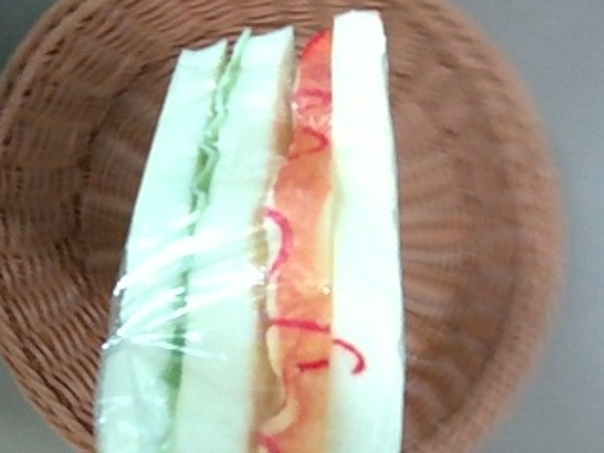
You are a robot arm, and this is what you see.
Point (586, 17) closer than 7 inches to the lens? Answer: No.
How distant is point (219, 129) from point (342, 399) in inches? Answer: ~2.5 inches.
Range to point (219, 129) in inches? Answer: ~5.8 inches.
